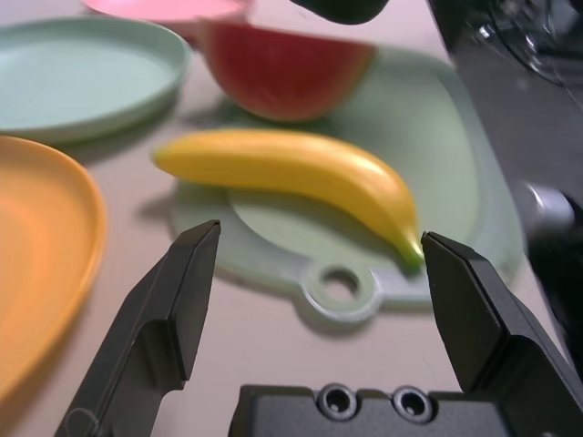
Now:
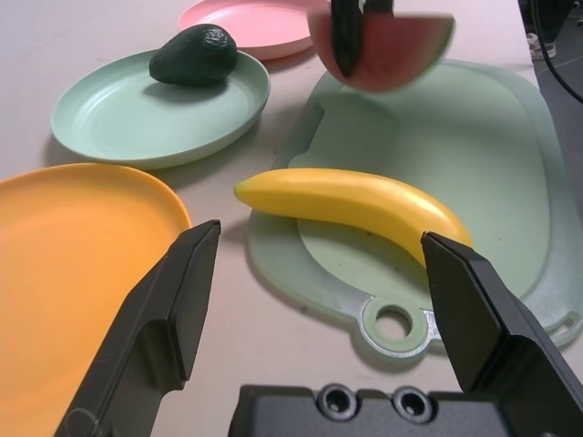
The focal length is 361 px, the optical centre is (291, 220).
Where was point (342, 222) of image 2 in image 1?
[277, 187]
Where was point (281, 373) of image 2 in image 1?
[219, 353]
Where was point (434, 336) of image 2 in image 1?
[382, 293]
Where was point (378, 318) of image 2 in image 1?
[324, 282]
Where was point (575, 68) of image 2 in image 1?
[471, 76]
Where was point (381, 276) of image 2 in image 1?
[322, 239]
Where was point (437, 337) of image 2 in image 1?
[385, 293]
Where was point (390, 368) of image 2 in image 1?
[338, 332]
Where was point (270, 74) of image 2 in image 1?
[189, 49]
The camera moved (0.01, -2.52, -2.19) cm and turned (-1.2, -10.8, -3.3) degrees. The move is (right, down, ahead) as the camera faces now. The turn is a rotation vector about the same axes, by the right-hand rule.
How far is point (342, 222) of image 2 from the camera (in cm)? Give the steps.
In image 1: (277, 187)
Lens distortion: small
Corrected for the turn = (277, 187) rotated by (1.2, 10.8, 3.3) degrees = (348, 180)
Parallax in y = 180 - 222 = -42 px
Pixels from centre = 180 - 220 = -40 px
Depth = (focal length · move down - pixels from centre · move ahead) / parallax = (361 · (-2.52) - (-40) · (-2.19)) / (-42) = (-909.72 - 87.6) / (-42) = -997.32 / (-42) = 23.7 cm
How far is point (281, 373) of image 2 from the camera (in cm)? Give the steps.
In image 1: (219, 353)
Lens distortion: small
Corrected for the turn = (219, 353) rotated by (1.2, 10.8, 3.3) degrees = (281, 339)
Parallax in y = 339 - 373 = -34 px
Pixels from centre = 339 - 220 = 119 px
Depth = (focal length · move down - pixels from centre · move ahead) / parallax = (361 · (-2.52) - 119 · (-2.19)) / (-34) = (-909.72 - (-260.61)) / (-34) = -649.11 / (-34) = 19.1 cm
